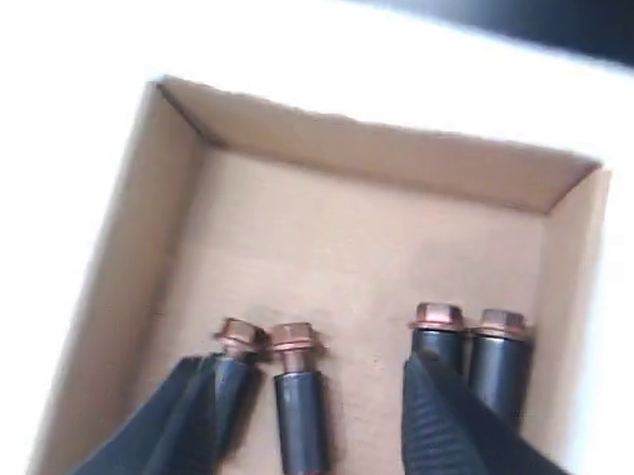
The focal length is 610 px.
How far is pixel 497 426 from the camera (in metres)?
0.090

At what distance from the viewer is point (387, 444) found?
18.6 centimetres

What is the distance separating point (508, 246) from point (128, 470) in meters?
0.144

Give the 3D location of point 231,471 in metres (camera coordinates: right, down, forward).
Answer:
(-0.026, 0.071, 0.189)

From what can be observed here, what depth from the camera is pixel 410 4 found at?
0.213 metres

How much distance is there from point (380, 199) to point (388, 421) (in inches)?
2.71

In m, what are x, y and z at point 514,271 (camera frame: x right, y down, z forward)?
(0.061, 0.011, 0.191)

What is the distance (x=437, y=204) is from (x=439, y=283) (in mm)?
25

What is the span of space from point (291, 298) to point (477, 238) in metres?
0.062

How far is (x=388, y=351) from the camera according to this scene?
190 millimetres

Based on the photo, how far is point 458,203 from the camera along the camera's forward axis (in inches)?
7.74

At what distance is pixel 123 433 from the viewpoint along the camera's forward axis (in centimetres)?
8.9

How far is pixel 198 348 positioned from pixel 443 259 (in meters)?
0.082

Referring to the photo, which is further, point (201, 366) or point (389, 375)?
point (389, 375)

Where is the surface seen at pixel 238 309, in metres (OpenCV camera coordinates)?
(-0.025, 0.023, 0.196)

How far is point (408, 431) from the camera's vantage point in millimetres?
111

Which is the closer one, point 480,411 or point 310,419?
point 480,411

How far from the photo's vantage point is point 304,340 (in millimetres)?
180

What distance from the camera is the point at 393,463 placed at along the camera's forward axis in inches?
7.29

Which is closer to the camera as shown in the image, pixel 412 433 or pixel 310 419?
pixel 412 433
